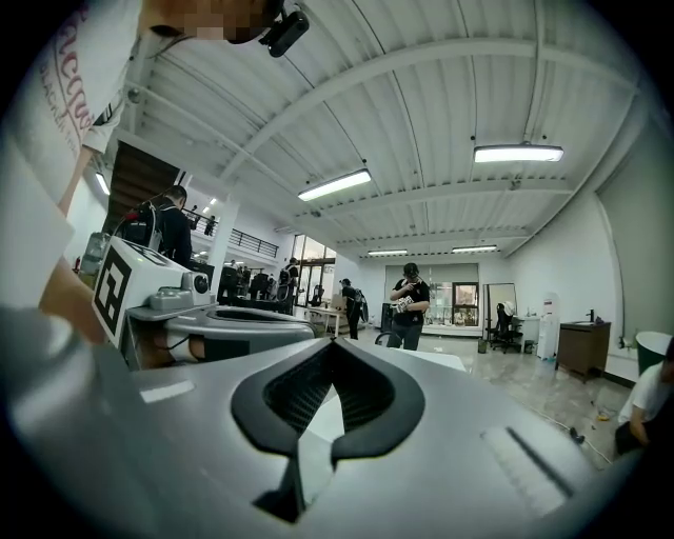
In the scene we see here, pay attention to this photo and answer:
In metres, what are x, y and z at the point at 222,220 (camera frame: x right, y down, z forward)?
(-1.847, -0.753, 2.188)

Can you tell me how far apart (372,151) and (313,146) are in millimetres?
742

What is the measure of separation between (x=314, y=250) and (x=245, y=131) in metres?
4.283

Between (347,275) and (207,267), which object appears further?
(347,275)

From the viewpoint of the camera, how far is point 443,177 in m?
1.835

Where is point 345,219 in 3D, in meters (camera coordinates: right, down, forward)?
(0.199, -1.086, 3.522)

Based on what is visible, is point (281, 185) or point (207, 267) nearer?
point (207, 267)

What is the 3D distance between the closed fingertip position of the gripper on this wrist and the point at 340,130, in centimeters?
209.0

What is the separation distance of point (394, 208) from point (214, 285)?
11.166 feet

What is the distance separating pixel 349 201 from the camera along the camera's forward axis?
9.279 feet

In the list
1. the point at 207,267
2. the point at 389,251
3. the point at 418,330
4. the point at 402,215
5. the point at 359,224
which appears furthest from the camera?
the point at 389,251

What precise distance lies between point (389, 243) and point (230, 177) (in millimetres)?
3915

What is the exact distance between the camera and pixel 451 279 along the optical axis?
4.504 meters

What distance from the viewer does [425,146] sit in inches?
57.35

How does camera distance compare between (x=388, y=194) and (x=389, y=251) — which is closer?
(x=388, y=194)

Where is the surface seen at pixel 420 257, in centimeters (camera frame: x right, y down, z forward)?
(284.6, -33.2, 504.1)

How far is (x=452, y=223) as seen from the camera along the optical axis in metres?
2.929

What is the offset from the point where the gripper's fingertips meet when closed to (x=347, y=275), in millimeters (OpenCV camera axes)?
(332, 218, 5125)

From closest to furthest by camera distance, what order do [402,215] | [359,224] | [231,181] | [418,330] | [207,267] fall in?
1. [207,267]
2. [418,330]
3. [231,181]
4. [402,215]
5. [359,224]

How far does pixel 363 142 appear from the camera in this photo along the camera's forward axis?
1.591 metres

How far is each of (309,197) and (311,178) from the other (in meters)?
0.348

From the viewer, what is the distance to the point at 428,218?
9.673 ft

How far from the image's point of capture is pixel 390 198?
2415mm

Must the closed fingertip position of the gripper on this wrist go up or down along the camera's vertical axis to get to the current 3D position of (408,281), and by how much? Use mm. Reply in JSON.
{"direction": "down", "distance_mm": 124}

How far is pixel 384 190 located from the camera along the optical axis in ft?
7.779

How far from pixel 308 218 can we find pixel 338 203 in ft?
3.050

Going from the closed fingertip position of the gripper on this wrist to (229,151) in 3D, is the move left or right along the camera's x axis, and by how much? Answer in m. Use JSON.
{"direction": "left", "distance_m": 1.528}
